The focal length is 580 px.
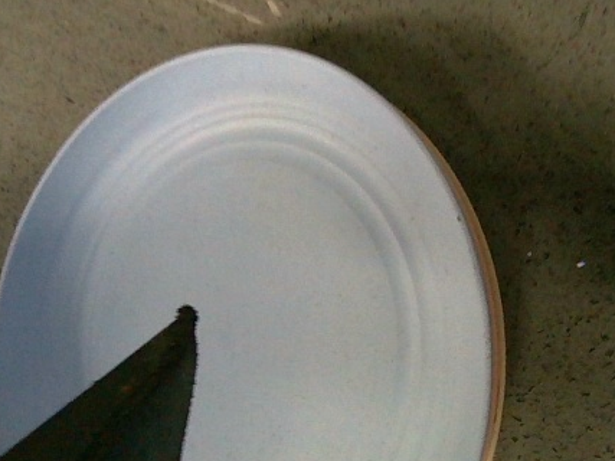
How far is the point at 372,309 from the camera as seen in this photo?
0.200 metres

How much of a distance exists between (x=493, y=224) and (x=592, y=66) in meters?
0.064

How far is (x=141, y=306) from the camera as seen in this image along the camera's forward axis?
255mm

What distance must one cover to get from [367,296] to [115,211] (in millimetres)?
129

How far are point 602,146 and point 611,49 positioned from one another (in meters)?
0.034

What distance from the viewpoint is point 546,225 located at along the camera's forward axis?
188 millimetres

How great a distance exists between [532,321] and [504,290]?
0.045ft

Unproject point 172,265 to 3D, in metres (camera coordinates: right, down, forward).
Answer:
(-0.057, 0.015, 0.250)

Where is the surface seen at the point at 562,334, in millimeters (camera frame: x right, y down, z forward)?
(84, 34, 182)

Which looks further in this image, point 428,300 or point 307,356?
point 307,356

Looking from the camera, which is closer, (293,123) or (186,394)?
(186,394)

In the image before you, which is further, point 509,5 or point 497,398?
point 509,5

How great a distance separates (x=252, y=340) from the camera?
0.733ft

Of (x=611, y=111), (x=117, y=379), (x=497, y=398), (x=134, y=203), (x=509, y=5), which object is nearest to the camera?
(x=117, y=379)

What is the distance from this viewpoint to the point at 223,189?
9.45 inches

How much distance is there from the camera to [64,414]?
0.256 feet

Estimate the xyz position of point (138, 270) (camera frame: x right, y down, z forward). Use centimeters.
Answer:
(-7.3, 1.7, 25.9)

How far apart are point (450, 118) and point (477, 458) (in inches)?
4.67

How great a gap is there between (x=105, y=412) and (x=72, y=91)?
295 millimetres

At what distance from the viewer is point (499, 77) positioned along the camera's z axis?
0.203 m

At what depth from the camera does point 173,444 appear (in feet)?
0.313

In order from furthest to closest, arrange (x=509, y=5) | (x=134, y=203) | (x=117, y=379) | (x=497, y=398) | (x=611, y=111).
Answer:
(x=134, y=203)
(x=509, y=5)
(x=611, y=111)
(x=497, y=398)
(x=117, y=379)

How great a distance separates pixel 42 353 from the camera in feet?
0.837
